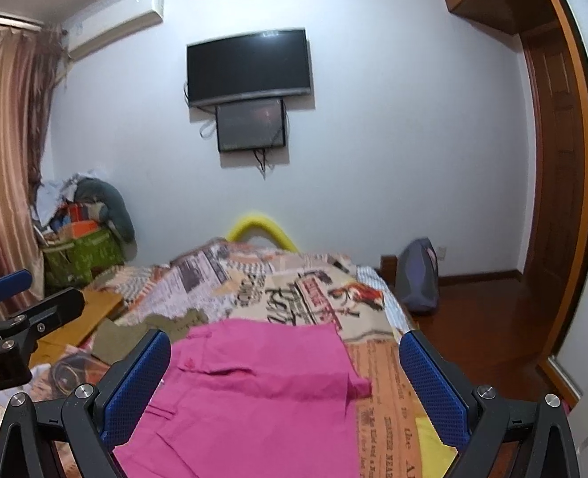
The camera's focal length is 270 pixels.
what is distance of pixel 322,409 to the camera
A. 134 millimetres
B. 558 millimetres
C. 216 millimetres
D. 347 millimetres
D
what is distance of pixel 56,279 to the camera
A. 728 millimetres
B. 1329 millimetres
B
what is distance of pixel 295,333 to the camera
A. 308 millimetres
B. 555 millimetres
B
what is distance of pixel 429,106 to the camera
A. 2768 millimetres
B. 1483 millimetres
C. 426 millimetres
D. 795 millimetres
B
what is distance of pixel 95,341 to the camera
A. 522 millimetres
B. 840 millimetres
A
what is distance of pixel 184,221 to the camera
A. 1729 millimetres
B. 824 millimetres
A
